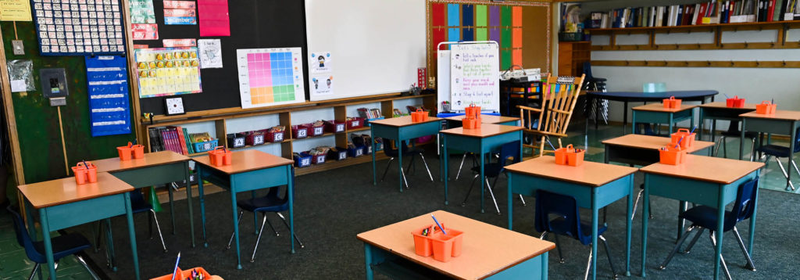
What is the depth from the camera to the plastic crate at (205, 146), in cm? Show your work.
Edges: (192, 148), (219, 144)
Actual span across the line of sight ≈ 30.0 cm
Span in the image = sqrt((219 - 192)^2 + (148 - 144)^2) = 27 px
Focal length ≈ 560 px
Depth = focal length * actual span / span in the image = 560 * 30.0 / 27 = 622.2 cm
